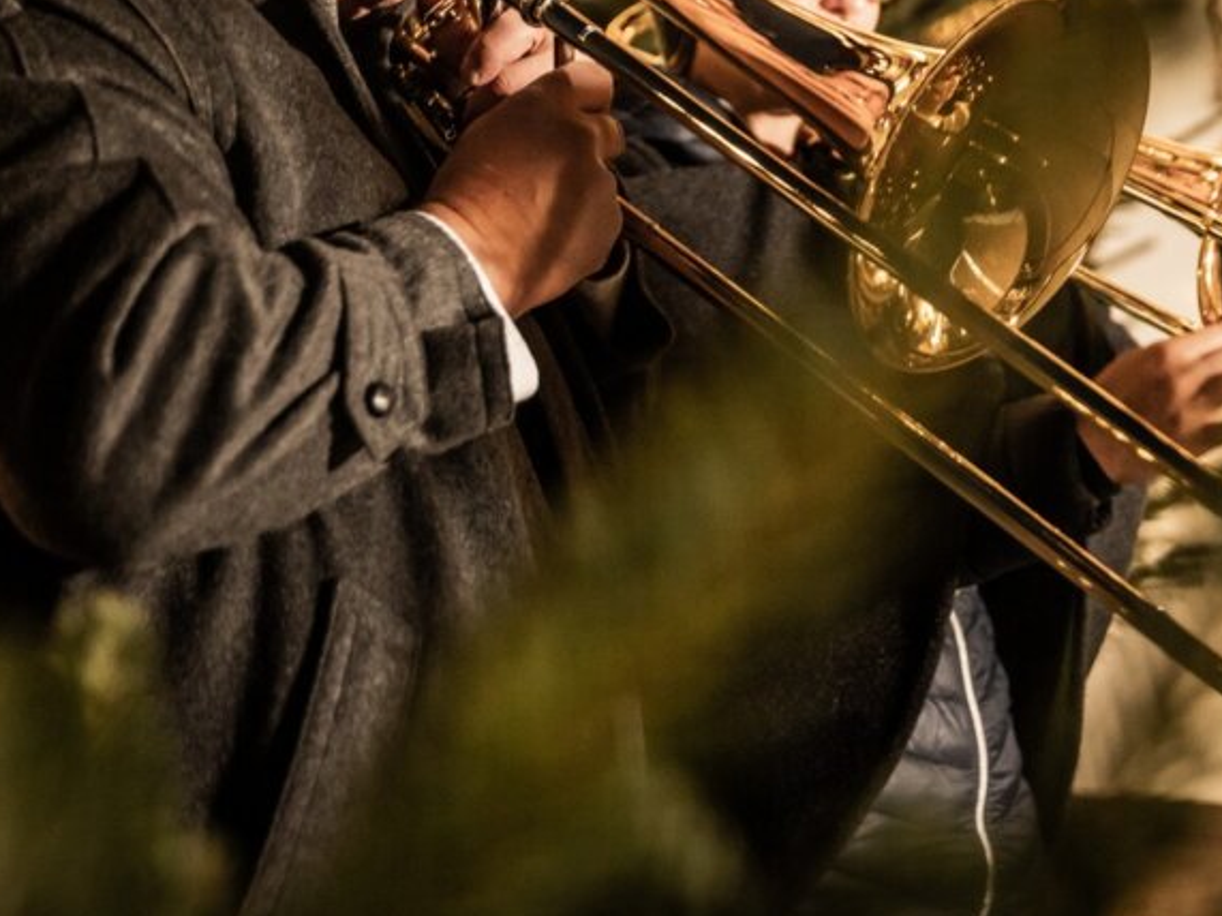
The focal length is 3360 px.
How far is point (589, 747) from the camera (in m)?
0.993
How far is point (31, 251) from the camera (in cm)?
131.7
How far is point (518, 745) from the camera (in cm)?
98.7
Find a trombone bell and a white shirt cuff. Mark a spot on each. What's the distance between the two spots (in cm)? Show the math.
Trombone bell: at (1002, 163), depth ≈ 178.1 cm
White shirt cuff: at (506, 322), depth ≈ 141.7 cm
Difference across the image ≈ 25.8 cm
Depth difference = 178.1 − 141.7 = 36.4 cm
Distance = √(difference across the image² + depth difference²) = √(25.8² + 36.4²) = 44.6 cm
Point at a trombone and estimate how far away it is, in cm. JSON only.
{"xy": [919, 221], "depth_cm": 180.7}
